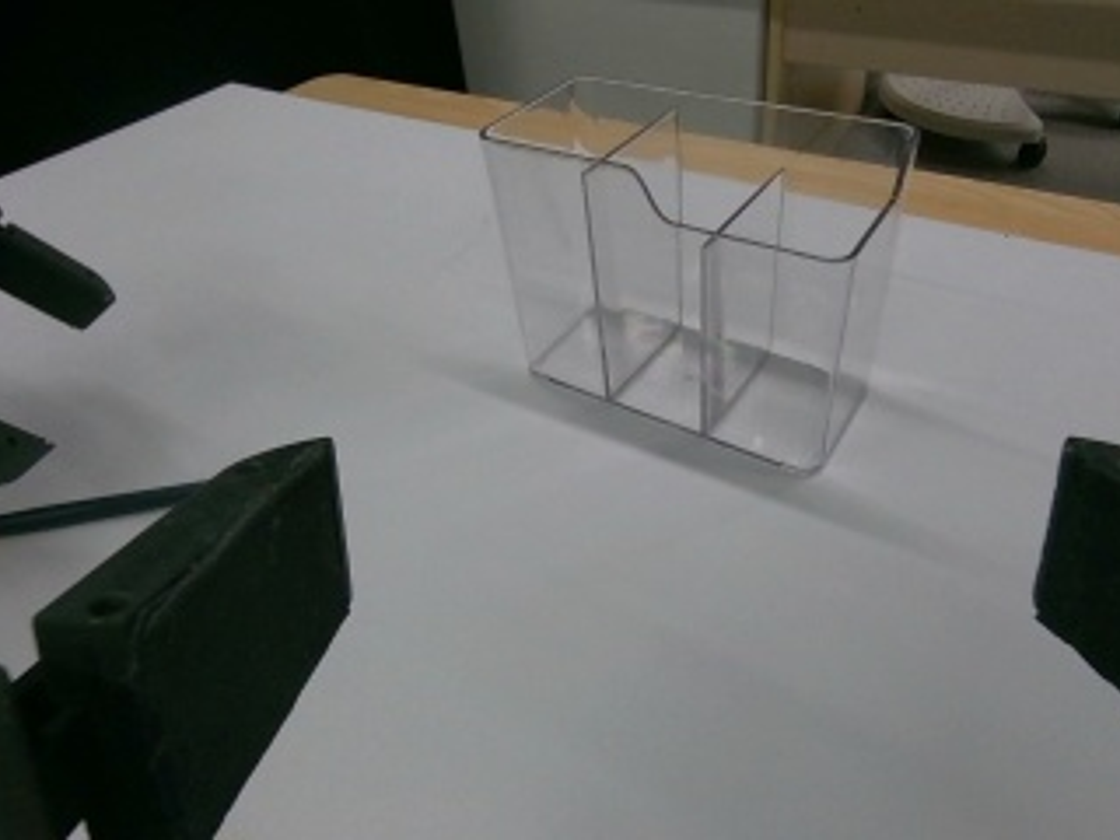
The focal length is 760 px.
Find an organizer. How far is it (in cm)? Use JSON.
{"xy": [698, 264], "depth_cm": 22.7}
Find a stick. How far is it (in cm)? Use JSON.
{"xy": [40, 516], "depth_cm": 26.8}
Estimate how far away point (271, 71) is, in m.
1.277
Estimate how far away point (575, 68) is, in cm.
158.0
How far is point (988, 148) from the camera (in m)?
1.666
